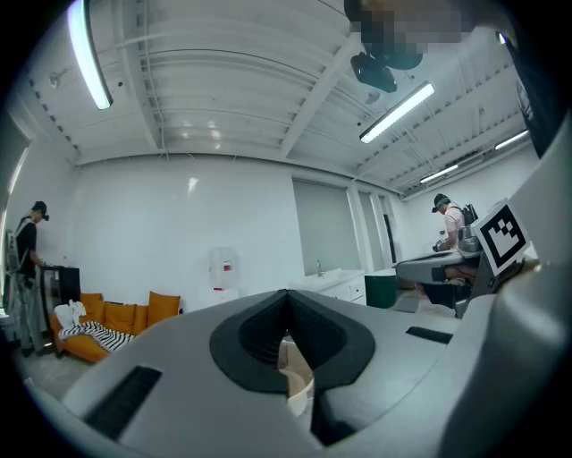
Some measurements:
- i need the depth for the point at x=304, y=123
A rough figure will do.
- Approximately 148 cm
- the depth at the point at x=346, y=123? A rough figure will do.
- Approximately 165 cm
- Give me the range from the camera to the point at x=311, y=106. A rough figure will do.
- Approximately 124 cm
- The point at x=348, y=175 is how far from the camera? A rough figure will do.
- Approximately 280 cm
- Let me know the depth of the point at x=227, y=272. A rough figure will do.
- Approximately 131 cm
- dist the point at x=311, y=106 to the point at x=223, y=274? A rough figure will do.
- Approximately 210 cm
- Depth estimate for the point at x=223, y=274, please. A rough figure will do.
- Approximately 128 cm
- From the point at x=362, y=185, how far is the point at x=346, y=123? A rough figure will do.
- Approximately 197 cm
